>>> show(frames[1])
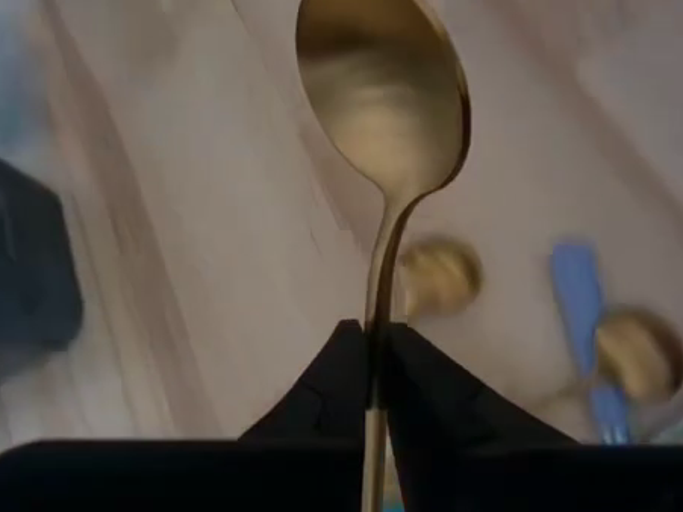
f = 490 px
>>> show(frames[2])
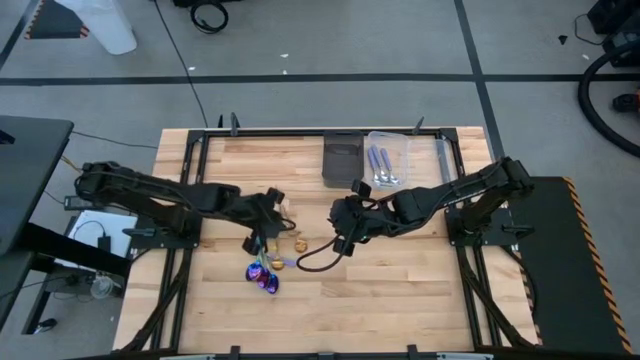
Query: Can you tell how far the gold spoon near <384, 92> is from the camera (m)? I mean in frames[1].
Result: 0.099
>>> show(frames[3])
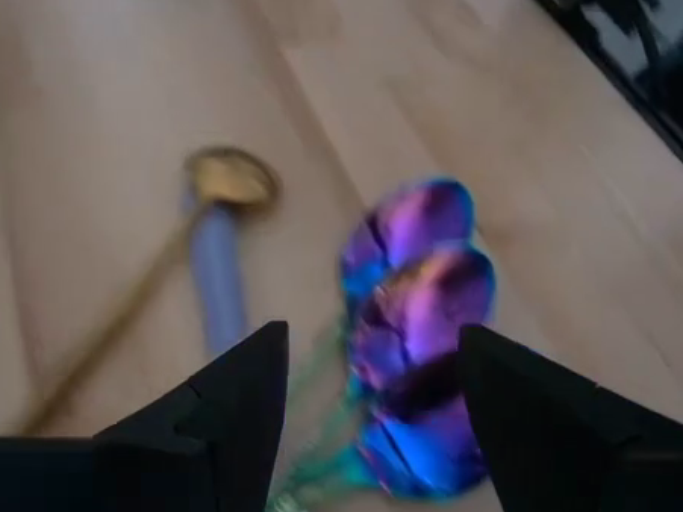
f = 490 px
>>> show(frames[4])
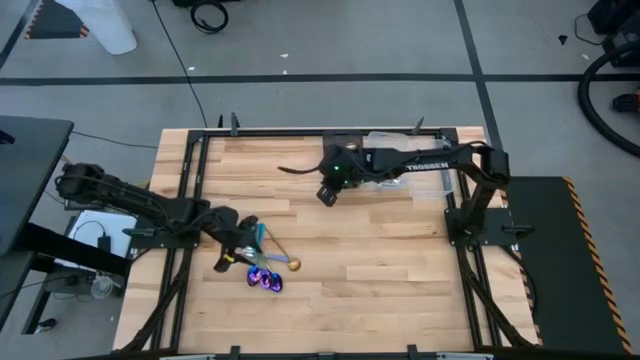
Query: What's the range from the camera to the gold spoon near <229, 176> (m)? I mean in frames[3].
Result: 0.206
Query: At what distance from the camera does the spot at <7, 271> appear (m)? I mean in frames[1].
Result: 0.260
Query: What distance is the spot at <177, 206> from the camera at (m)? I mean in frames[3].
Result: 0.201
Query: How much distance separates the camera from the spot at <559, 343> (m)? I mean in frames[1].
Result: 0.223
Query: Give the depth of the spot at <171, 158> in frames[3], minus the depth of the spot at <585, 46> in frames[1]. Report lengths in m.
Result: -0.041
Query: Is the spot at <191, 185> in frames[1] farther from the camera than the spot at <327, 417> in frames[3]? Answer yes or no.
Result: Yes.
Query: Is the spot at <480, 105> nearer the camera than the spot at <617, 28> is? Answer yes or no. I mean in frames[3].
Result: Yes.
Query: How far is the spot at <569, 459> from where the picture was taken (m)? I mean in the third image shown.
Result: 0.066
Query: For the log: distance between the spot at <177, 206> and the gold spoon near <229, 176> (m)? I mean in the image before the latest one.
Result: 0.025
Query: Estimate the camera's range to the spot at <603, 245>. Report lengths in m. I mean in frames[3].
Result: 0.238
